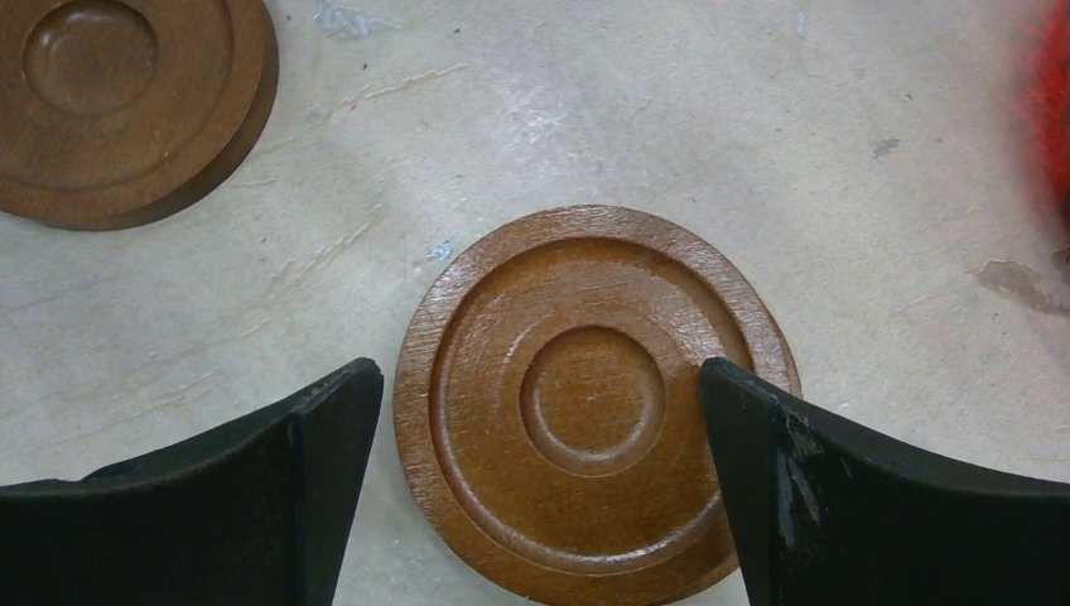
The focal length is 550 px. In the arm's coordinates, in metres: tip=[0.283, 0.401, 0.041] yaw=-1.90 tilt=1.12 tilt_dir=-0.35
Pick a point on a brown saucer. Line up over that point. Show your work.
Brown saucer: pixel (573, 318)
Spot straight below the gripper: (538, 370)
Error right in the picture ~ 0.010 m
Error up in the picture ~ 0.015 m
Picture right, in the arm's axes = (cos(yaw), sin(yaw)) = (cos(-1.90), sin(-1.90)) = (-0.323, -0.946)
Picture up, in the arm's axes = (-sin(yaw), cos(yaw)) = (0.946, -0.323)
Move = error right * picture right + error up * picture up = 0.010 * (-0.323, -0.946) + 0.015 * (0.946, -0.323) = (0.011, -0.014) m
New position = tip + move = (0.283, 0.401) + (0.011, -0.014) = (0.294, 0.387) m
Length of the move = sqrt(0.011**2 + (-0.014)**2) = 0.018 m
Lined up before the move (within 0.02 m)? 0.018 < 0.02, so yes
